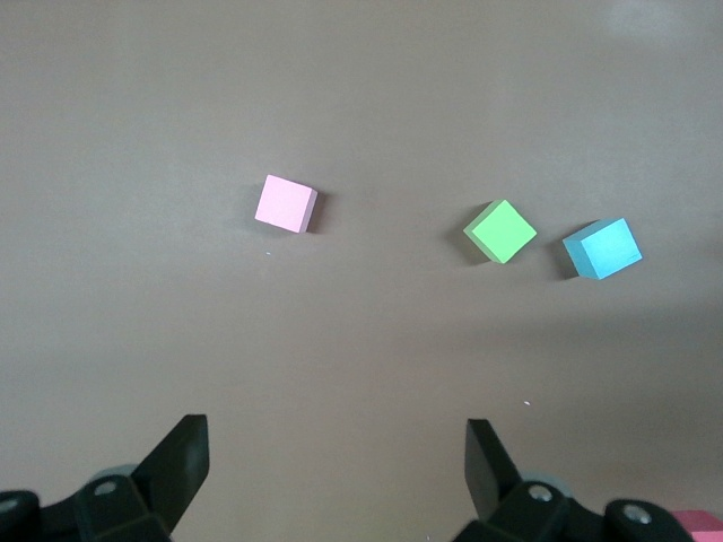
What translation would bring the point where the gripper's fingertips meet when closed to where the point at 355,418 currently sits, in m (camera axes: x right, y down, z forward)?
(-0.004, 0.150, 0.486)

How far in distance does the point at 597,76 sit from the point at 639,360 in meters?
0.410

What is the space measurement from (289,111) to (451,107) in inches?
8.90

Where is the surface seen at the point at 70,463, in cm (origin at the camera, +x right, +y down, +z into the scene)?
(-45.1, 28.8, 66.5)

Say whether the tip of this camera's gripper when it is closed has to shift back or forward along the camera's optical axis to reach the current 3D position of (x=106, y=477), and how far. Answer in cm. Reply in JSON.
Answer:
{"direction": "back", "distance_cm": 5.6}

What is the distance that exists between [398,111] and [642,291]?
435mm

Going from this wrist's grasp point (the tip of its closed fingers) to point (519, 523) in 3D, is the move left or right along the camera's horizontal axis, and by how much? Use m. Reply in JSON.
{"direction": "right", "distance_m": 0.043}

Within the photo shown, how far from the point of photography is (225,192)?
625mm

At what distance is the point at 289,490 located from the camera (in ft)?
2.173

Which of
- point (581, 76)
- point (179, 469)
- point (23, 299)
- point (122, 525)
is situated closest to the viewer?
point (122, 525)

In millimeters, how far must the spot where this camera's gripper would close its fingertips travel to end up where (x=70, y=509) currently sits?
86

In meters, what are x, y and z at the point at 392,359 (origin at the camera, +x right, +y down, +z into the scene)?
(0.040, 0.123, 0.641)

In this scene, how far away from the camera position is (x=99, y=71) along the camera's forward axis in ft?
2.013

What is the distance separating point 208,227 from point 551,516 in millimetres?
609

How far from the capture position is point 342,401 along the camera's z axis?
648 mm

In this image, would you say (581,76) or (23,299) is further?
(23,299)

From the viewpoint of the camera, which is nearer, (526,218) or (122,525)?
(122,525)

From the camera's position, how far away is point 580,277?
2.055 feet

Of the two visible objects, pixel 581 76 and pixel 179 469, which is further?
pixel 581 76

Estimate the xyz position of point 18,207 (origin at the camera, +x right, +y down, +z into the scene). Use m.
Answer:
(-0.505, -0.100, 0.632)

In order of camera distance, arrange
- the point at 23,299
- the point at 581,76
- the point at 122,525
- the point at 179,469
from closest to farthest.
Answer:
the point at 122,525 < the point at 179,469 < the point at 581,76 < the point at 23,299

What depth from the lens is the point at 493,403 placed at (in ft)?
2.113

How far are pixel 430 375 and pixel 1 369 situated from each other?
0.644 m

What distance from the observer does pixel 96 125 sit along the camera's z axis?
62.0 cm

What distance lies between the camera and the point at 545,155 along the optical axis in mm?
612

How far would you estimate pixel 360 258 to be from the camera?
2.065 ft

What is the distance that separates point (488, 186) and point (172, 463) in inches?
22.57
